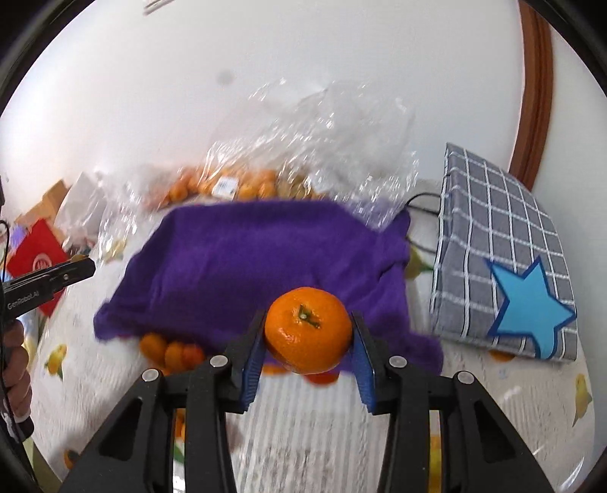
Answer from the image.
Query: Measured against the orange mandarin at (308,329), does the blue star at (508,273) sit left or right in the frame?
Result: right
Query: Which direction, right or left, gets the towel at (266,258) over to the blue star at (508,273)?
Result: right
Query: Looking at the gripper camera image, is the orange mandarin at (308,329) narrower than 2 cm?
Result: no
